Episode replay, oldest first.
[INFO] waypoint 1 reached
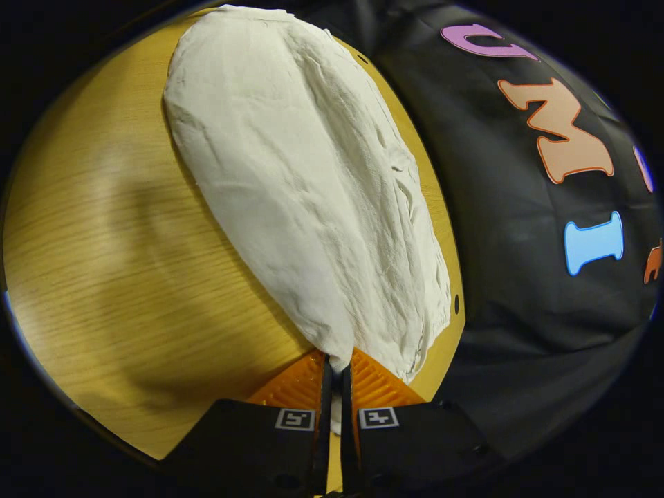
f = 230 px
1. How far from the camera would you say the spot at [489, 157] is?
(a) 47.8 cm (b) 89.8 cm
(a) 47.8 cm
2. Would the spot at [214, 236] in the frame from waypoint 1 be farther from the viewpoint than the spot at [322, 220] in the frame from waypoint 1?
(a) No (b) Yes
(a) No
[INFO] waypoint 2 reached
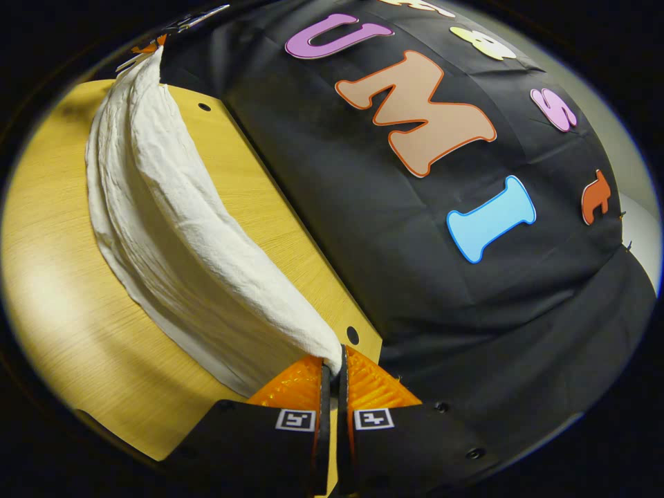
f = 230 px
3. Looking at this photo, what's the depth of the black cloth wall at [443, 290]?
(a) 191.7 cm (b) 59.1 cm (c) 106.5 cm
(b) 59.1 cm
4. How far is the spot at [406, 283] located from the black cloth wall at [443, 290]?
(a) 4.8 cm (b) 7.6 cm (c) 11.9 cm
(c) 11.9 cm
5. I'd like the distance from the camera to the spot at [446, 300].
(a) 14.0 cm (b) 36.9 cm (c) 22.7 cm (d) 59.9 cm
(d) 59.9 cm
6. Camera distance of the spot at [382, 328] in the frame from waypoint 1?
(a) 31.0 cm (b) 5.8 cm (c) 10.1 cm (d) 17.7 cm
(d) 17.7 cm
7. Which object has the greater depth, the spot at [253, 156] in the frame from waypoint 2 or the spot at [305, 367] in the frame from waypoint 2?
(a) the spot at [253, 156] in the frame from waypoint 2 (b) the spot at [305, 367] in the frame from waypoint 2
(a) the spot at [253, 156] in the frame from waypoint 2
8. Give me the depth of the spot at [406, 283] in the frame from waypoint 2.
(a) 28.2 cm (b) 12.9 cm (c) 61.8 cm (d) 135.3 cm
(c) 61.8 cm
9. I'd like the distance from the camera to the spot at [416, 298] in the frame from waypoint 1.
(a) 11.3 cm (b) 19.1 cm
(b) 19.1 cm
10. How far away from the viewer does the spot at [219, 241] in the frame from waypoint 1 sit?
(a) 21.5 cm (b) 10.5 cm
(b) 10.5 cm
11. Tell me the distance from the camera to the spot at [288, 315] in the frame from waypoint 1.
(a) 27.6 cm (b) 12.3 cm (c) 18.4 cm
(b) 12.3 cm
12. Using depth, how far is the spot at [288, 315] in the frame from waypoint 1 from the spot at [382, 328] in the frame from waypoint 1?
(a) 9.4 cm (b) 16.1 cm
(a) 9.4 cm
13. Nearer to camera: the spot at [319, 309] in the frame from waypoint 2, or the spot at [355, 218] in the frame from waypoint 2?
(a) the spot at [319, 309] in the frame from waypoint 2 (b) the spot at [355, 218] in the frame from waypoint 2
(a) the spot at [319, 309] in the frame from waypoint 2
